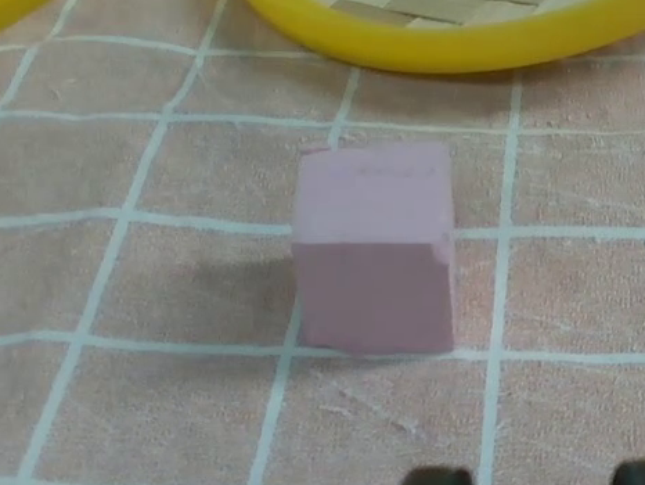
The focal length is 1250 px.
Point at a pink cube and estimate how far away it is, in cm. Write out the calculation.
Position in the image: (371, 191)
Endpoints: (372, 146), (374, 354)
Size in pixels = sqrt((374 - 372)^2 + (354 - 146)^2) = 208 px
Actual size ≈ 4.8 cm
Depth = focal length * actual size / size in pixels = 1250 * 4.8 / 208 = 28.8 cm
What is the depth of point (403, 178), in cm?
28.1
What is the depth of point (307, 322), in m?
0.285
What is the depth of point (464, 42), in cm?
35.0
